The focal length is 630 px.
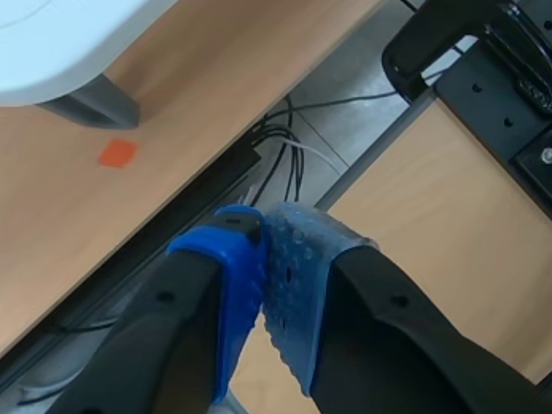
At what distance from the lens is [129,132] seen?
1.429ft

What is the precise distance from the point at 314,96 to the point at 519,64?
675mm

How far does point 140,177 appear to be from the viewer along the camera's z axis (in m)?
0.44

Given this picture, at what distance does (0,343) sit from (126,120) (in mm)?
192

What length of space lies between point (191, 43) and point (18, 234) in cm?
18.5

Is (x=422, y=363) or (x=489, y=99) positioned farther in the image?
(x=489, y=99)

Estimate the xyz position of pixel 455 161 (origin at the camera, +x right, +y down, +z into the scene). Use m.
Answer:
(0.117, -0.030, 0.429)

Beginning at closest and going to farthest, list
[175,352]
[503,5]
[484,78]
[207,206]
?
[175,352] → [503,5] → [484,78] → [207,206]

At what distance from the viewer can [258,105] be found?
17.26 inches

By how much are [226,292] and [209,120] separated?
1.117 ft

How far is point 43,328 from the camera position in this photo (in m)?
0.58

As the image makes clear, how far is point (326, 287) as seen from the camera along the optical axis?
10.6 cm

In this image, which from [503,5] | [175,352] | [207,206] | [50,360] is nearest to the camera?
[175,352]

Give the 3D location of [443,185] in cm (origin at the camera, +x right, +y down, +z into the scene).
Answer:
(10.9, -1.4, 42.9)

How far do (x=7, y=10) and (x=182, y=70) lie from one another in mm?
229

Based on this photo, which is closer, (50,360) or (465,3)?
(465,3)

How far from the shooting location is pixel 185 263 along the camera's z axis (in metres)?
0.10

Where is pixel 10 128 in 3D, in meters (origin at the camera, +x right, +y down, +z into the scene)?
(-0.191, -0.057, 0.433)

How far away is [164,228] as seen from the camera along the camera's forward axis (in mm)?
591

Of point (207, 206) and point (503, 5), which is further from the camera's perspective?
point (207, 206)

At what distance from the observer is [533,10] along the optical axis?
421 millimetres

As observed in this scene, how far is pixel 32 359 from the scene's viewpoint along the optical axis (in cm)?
62.0

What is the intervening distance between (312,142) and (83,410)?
1.01 m
